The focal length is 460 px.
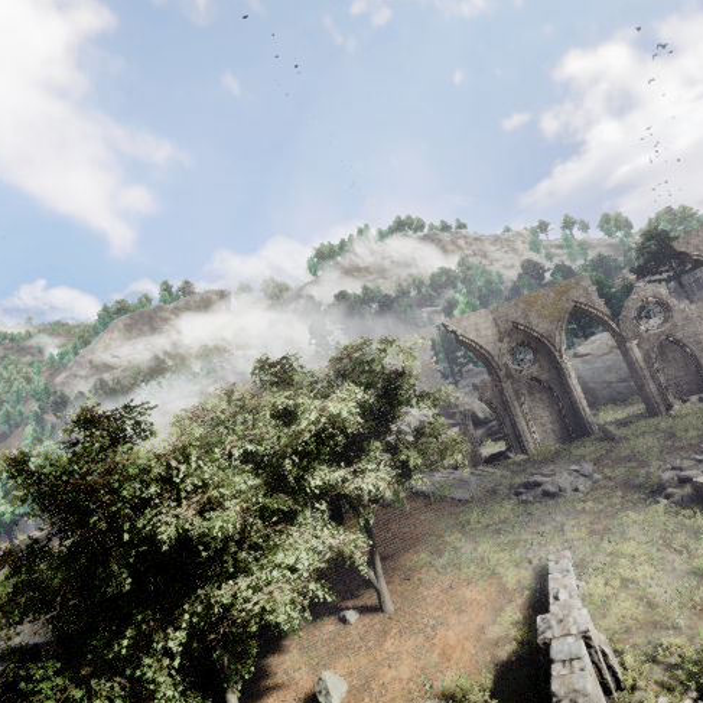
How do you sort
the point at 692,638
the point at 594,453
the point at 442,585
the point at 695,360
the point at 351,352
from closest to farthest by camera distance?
the point at 692,638
the point at 442,585
the point at 351,352
the point at 594,453
the point at 695,360

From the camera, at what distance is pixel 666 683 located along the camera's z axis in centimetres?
1112

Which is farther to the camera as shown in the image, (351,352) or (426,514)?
(426,514)

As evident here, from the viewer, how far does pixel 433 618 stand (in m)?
16.3

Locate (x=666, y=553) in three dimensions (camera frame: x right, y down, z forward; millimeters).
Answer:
(10244, 6528, 15453)

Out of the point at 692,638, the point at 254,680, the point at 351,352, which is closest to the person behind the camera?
the point at 692,638

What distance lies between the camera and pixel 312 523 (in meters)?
15.6

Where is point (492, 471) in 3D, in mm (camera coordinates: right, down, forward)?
(8409, 7036, 27877)

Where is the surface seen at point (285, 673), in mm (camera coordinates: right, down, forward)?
(-2182, 10598, 16018)

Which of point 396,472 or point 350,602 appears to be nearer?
point 396,472

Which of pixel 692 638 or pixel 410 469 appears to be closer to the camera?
pixel 692 638

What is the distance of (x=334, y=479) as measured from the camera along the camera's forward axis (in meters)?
15.5

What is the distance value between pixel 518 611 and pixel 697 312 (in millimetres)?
23037

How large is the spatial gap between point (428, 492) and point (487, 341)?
1066cm

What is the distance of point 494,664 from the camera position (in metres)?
13.4

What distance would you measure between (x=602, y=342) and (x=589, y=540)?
3162 centimetres

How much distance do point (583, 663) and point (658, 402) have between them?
22.7m

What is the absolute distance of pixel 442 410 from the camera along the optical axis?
47690mm

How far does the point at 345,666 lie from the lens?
15450 millimetres

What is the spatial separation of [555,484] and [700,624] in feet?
33.0

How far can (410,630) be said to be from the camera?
1613 centimetres

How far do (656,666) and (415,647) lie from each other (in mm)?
6655

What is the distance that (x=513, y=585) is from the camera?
16.5 meters
